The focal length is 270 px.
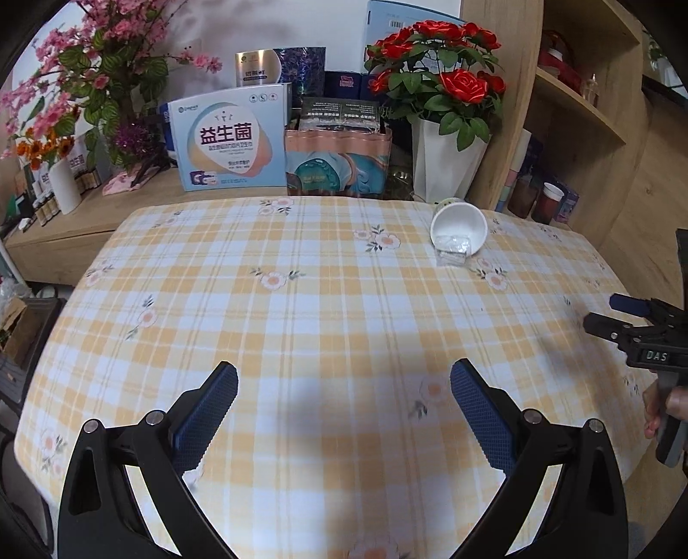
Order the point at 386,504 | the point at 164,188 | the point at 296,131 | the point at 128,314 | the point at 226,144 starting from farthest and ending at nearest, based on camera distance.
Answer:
the point at 164,188, the point at 226,144, the point at 296,131, the point at 128,314, the point at 386,504

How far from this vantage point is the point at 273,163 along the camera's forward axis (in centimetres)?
51.4

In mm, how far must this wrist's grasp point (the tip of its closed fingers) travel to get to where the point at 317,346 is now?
130

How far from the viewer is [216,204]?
0.439 meters

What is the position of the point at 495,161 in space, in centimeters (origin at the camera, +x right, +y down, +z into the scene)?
(32.7, -26.7, 45.1)

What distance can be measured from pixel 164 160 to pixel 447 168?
819mm

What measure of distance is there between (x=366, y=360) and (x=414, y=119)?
0.440 m

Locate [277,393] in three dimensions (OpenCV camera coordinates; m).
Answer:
(-0.058, 0.096, 0.218)

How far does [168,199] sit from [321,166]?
0.390 m

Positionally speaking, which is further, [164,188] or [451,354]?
[164,188]

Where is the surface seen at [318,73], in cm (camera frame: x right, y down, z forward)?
(-5.4, -48.8, 46.2)

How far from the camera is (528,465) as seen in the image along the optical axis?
0.140ft

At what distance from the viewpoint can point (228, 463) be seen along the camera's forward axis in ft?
0.546

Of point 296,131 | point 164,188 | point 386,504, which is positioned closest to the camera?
point 386,504

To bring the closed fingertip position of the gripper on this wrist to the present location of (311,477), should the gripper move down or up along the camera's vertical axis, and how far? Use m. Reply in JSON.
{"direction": "down", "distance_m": 0.116}

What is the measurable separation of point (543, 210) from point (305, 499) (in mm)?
791

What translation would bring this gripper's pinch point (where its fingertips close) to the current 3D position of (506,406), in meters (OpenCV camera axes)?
(0.054, 0.005, -0.063)

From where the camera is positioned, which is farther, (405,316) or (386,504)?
(405,316)

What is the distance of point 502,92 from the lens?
13.97 inches

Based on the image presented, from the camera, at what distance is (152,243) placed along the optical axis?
0.351m

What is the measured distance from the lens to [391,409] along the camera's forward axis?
0.706 feet

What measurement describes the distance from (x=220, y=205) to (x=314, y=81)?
365 millimetres

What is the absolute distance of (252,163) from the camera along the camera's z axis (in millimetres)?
511

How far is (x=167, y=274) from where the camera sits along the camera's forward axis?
1.008ft

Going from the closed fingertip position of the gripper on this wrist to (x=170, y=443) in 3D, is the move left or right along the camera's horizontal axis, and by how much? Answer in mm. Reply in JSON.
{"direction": "left", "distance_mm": 50}

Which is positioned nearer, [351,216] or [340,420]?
[340,420]

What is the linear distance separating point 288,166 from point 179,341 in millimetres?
368
